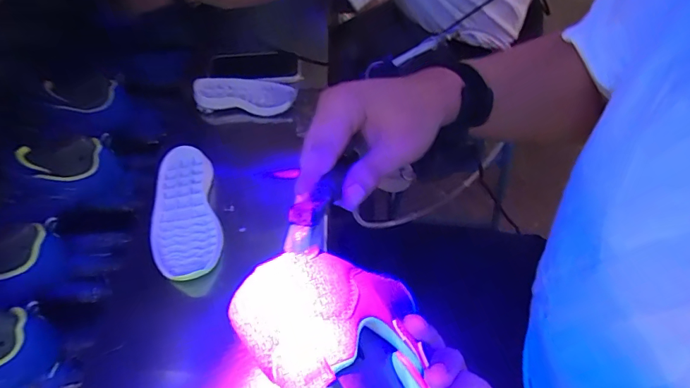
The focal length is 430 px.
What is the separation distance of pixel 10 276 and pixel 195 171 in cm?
23.9

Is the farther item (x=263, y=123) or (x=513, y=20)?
(x=513, y=20)

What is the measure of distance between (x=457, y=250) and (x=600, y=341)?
37.4 cm

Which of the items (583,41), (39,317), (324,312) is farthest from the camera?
(39,317)

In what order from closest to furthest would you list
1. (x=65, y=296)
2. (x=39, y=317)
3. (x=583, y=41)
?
(x=583, y=41)
(x=39, y=317)
(x=65, y=296)

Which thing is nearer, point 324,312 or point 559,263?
point 324,312

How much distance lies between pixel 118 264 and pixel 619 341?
21.70 inches

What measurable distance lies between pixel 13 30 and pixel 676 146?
100.6 cm

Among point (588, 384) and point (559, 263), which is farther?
point (559, 263)

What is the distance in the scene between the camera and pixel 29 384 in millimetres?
466

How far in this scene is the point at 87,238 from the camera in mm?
583

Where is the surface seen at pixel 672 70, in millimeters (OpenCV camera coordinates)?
(198, -75, 261)

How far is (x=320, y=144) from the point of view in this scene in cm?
28.5

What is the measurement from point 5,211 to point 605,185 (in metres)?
0.677

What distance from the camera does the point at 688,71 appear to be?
24.8 cm

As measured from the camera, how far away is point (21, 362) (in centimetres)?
44.6

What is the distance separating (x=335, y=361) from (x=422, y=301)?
481 millimetres

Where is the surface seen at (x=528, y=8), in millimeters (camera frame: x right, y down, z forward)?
(337, -340, 790)

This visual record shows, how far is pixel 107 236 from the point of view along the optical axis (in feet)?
1.914

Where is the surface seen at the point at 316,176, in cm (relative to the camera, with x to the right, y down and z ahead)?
(-1.8, -1.1, 27.6)

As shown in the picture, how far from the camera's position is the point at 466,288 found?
0.646 meters

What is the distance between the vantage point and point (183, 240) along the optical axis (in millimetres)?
527

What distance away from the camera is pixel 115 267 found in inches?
22.02
